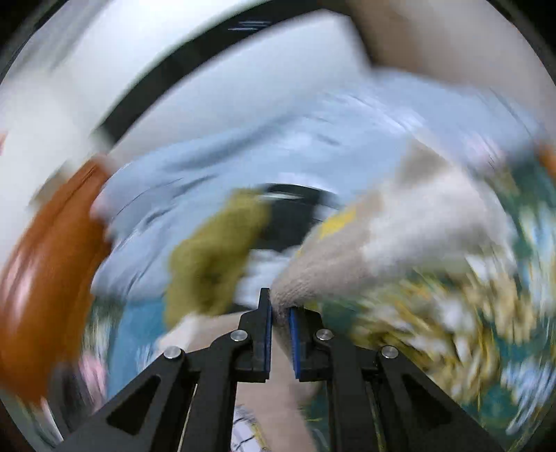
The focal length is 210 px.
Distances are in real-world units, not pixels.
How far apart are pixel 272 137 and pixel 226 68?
2.347ft

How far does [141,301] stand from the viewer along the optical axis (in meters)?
0.563

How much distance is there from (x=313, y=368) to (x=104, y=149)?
2185 millimetres

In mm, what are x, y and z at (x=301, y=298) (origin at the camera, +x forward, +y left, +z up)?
(89, -11, -26)

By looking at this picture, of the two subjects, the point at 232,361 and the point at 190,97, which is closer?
the point at 232,361

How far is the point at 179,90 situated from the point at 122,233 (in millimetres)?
962

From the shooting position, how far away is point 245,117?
44.98 inches

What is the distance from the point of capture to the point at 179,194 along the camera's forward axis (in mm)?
786

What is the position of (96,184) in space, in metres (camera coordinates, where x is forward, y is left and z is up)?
(1.081, 1.279, 0.371)

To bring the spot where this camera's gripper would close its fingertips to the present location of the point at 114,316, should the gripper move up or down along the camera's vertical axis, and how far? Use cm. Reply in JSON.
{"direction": "down", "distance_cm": 27.4}

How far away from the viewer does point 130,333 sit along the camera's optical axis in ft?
1.608

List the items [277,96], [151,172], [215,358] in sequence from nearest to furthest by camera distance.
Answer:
[215,358] → [151,172] → [277,96]

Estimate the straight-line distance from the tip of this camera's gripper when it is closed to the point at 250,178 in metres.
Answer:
0.502

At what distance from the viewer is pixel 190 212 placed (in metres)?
0.602

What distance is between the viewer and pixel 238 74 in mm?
963

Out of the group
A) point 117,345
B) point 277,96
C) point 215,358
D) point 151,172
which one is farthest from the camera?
point 277,96

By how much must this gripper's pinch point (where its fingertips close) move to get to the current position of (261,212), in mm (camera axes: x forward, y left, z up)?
(219, 26, 76)

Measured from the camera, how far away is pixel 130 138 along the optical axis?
1.250 metres

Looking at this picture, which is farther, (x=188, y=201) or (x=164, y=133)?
(x=164, y=133)

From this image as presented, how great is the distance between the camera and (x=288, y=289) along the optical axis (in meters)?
0.093

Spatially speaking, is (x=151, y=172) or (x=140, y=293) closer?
(x=140, y=293)

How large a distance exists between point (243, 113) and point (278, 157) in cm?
77.0

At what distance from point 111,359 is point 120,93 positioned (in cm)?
180.1

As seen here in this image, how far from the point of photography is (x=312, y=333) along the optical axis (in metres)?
0.076

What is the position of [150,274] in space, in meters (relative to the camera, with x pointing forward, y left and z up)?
(0.564, 0.385, -0.113)

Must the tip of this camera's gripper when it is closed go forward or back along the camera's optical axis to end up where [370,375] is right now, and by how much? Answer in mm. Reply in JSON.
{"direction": "back", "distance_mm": 71}

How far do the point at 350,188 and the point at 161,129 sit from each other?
144.5 centimetres
